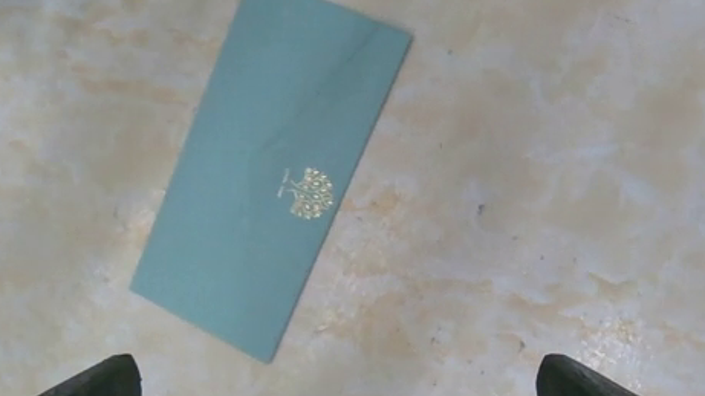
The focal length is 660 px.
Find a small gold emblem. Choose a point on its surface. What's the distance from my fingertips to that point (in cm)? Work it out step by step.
Where the fingertips would meet: pixel (339, 368), depth ≈ 14.9 cm
Small gold emblem: pixel (314, 188), depth ≈ 41.1 cm
Ahead = object depth − fingertip depth = 41.1 − 14.9 = 26.2 cm
Right of the fingertips ≈ -2.2 cm
Down from the fingertips ≈ -7.5 cm
Total distance = √(ahead² + right² + down²) = √(26.2² + (-2.2)² + (-7.5)²) = 27.3 cm
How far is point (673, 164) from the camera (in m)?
0.365
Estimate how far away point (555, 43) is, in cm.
37.4
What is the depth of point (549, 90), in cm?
37.6
